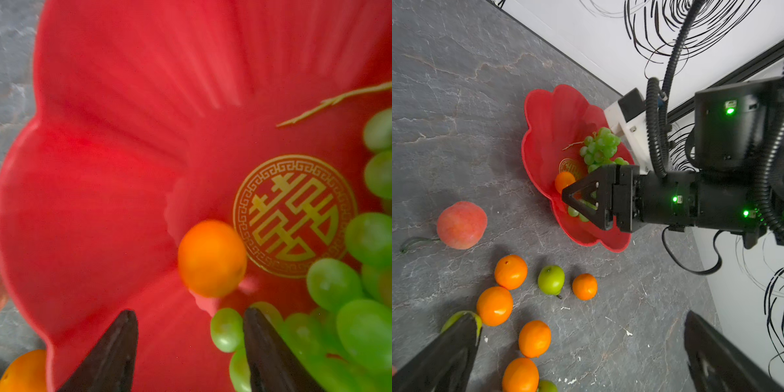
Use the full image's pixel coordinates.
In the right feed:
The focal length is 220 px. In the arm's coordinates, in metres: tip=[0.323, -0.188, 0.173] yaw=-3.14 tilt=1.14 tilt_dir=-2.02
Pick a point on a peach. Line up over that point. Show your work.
Peach: at (461, 225)
Where the gripper would land: (451, 324)
Offset right in the image: about -0.021 m, after correcting for the viewing angle (in raw pixels, the point is right of the landing spot)
Offset up in the image: about 0.072 m
Image right, in the arm's axes = (cos(yaw), sin(yaw)) = (cos(-3.14), sin(-3.14)) = (-1.000, -0.002)
Image up, in the arm's axes = (-sin(yaw), cos(yaw)) = (0.002, -1.000)
Move = offset right * image right + offset up * image up = -0.021 * (-1.000, -0.002) + 0.072 * (0.002, -1.000) = (0.021, -0.072) m
Goal = tip + move = (0.323, -0.188) + (0.021, -0.072) = (0.344, -0.260) m
Length of the move = sqrt(0.021^2 + (-0.072)^2) = 0.075 m
Already lined up (within 0.02 m)? 0.075 >= 0.02, so no
